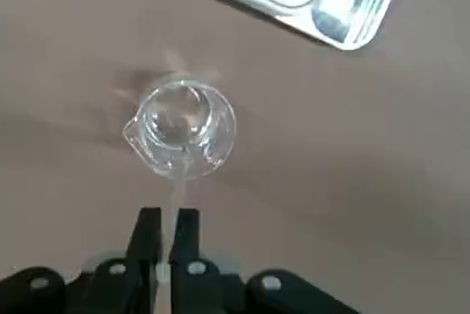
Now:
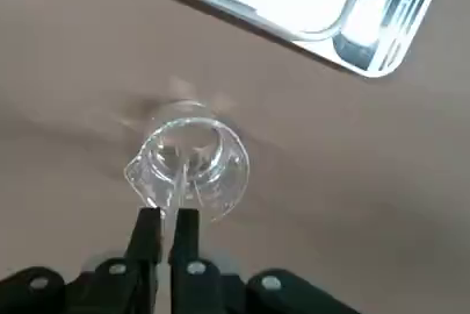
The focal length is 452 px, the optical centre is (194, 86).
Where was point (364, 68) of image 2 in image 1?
[341, 40]
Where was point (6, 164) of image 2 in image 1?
[10, 133]
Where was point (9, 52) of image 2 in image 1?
[13, 28]
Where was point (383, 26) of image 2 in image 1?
[357, 2]
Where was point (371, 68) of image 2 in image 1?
[347, 40]
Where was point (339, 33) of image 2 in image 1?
[317, 8]
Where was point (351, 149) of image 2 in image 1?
[329, 117]
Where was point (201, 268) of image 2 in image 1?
on the gripper
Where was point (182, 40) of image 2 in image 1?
[174, 16]
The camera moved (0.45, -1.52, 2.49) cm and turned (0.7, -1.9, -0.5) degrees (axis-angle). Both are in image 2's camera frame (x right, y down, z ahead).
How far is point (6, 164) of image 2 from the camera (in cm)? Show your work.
Same point in image 1: (10, 133)
Lens distortion: small
With the camera's turn undone = (10, 133) rotated by (-0.7, 1.9, 0.5) degrees = (27, 136)
Disparity in y = 136 - 164 = -28 px
Pixels from centre = 136 - 86 = 50 px
Depth = (focal length × move down - pixels from centre × move ahead) / disparity = (452 × (-1.52) - 50 × 2.49) / (-28) = (-687.04 - 124.5) / (-28) = -811.54 / (-28) = 29.0 cm
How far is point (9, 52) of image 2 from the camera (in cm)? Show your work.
Same point in image 1: (13, 28)
Lens distortion: small
With the camera's turn undone = (13, 28) rotated by (-0.7, 1.9, 0.5) degrees = (31, 33)
Disparity in x = 31 - 9 = 22 px
Pixels from centre = 31 - 194 = -163 px
Depth = (focal length × move right - pixels from centre × move ahead) / disparity = (452 × 0.45 - (-163) × 2.49) / 22 = (203.4 - (-405.87)) / 22 = 609.27 / 22 = 27.7 cm
